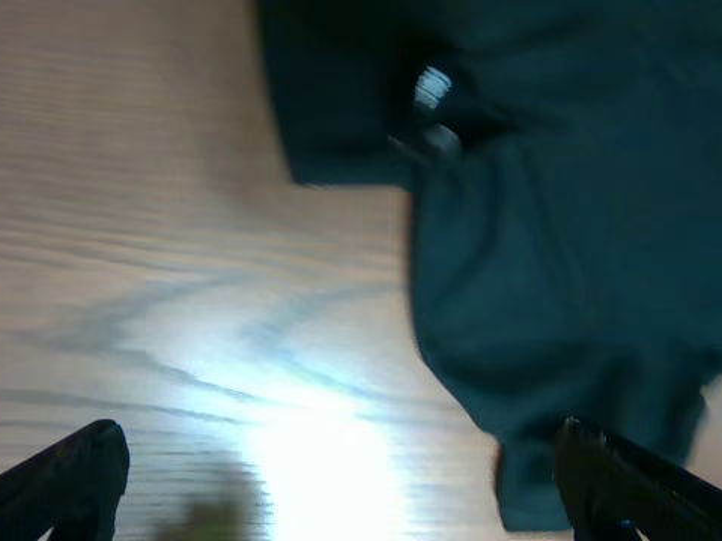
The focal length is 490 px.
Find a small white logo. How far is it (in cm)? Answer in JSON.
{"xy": [433, 84], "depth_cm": 27.9}
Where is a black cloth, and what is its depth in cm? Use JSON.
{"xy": [617, 217], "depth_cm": 30.3}
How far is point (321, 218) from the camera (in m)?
0.278
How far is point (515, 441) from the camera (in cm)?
30.6
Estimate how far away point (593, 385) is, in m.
0.311
